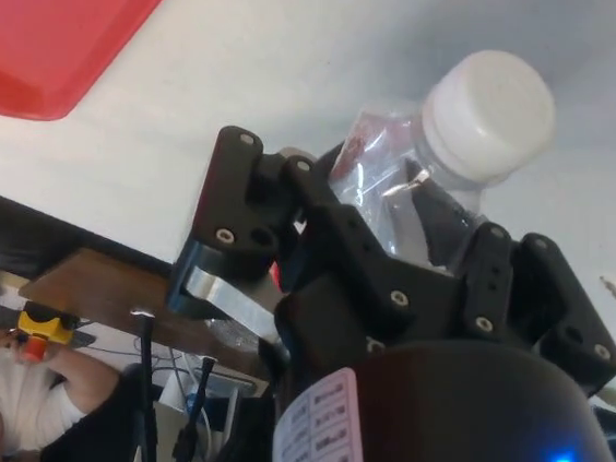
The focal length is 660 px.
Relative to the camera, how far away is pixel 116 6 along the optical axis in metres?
0.340

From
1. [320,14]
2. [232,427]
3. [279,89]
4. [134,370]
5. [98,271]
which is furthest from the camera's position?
[134,370]

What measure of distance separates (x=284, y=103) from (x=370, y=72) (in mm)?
63

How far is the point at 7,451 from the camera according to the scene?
5.991 feet

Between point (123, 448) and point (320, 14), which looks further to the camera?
point (123, 448)

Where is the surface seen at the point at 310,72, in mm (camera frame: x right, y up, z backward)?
(1, 85, -360)

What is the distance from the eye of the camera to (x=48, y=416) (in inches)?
72.45

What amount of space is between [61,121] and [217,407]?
1.430 m

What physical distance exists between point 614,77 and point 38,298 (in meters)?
1.055

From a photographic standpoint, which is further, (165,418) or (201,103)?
(165,418)

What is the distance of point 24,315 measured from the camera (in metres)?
1.271

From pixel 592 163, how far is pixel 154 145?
0.285m

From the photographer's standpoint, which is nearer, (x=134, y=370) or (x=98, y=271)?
(x=98, y=271)

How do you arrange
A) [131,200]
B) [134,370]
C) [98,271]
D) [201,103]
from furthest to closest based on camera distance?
[134,370], [98,271], [131,200], [201,103]

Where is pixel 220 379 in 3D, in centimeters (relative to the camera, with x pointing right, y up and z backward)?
(-21.1, -35.6, -157.7)

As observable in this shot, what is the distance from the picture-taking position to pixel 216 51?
36.2 centimetres

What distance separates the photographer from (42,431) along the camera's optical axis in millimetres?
1848

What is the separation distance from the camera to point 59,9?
354mm

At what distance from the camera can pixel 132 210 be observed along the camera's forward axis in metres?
0.592

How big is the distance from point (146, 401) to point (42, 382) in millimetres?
927

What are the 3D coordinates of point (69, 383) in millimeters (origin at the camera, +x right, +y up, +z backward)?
(-647, -415, -1789)

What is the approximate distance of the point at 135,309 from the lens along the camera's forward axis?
1083 millimetres

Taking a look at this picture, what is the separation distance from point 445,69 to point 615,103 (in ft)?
0.276
